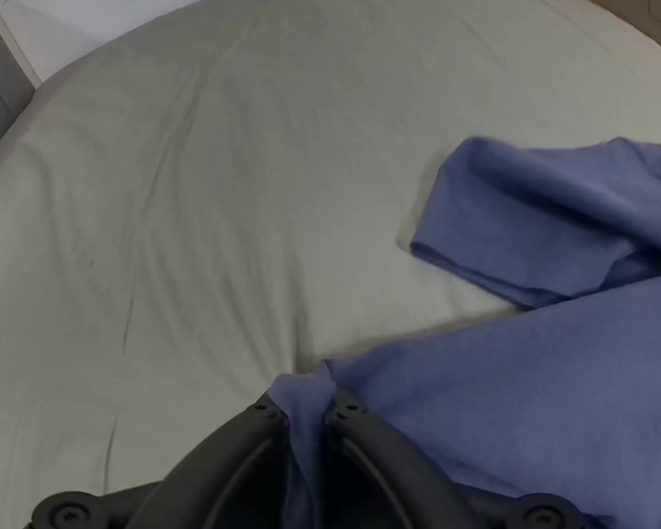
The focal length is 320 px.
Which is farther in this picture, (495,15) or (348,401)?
(495,15)

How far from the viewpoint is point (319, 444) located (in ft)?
0.298

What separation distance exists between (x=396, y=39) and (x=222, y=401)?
13.17 inches

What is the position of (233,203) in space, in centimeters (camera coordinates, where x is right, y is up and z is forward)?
(-5.5, 3.4, 17.5)

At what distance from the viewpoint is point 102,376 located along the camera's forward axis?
0.424ft

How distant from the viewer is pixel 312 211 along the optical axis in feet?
0.540

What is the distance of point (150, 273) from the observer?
0.157 meters

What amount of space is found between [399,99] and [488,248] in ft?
0.438

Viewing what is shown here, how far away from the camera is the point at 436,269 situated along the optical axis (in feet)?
0.462

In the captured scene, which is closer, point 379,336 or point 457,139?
point 379,336

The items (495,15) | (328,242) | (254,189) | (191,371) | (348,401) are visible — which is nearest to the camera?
(348,401)

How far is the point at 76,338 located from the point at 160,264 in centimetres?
6.8

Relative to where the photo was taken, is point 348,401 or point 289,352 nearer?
point 348,401

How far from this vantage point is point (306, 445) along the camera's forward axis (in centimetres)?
9.1

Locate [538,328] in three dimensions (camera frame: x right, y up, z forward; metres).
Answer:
(0.084, -0.026, 0.111)

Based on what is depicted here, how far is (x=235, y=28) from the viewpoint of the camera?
1.152ft

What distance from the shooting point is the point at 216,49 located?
0.313 m

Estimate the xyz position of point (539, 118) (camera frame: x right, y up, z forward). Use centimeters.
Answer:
(15.4, 10.4, 18.7)

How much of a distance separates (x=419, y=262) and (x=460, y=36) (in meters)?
0.281

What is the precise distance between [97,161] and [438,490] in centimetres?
31.7

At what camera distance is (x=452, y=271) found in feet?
0.452

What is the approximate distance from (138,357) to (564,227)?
0.710ft

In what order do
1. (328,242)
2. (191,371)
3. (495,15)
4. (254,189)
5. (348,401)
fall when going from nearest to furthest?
(348,401), (191,371), (328,242), (254,189), (495,15)
